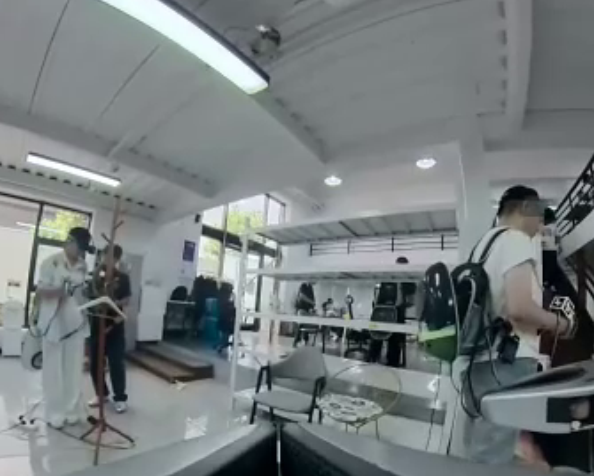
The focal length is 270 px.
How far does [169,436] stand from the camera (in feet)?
5.241

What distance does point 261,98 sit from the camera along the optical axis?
2.191 m

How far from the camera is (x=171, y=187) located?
417.5 centimetres

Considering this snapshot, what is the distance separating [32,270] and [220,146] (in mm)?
3732

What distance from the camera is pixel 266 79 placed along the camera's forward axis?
67.25 inches

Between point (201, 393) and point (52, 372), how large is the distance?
1.680 m

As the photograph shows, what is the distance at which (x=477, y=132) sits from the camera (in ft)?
7.113

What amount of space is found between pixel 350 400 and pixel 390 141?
2403 millimetres

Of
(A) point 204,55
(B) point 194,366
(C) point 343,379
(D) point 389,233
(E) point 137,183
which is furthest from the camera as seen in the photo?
(E) point 137,183

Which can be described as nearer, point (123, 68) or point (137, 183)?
point (123, 68)

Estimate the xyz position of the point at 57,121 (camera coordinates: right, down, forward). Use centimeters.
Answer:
(-255.7, -142.2, 230.2)

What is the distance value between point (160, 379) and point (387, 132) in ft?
12.968

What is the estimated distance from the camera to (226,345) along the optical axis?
4.479 m

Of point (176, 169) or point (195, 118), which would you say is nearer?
point (195, 118)

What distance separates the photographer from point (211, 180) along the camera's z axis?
3987 mm

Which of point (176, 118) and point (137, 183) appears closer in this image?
point (176, 118)

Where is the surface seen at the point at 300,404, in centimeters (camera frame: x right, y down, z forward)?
(3.6, 112.2, 159.1)

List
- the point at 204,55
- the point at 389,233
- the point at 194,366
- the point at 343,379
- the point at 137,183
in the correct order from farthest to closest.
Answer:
the point at 137,183 → the point at 194,366 → the point at 389,233 → the point at 343,379 → the point at 204,55

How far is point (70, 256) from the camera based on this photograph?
161.7 centimetres

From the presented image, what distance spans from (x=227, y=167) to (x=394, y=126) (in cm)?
215.3

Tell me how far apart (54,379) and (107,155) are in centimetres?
251.0

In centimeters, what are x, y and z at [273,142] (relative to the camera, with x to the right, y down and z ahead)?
(-25.0, -107.6, 302.3)

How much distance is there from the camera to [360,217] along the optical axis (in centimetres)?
213.3
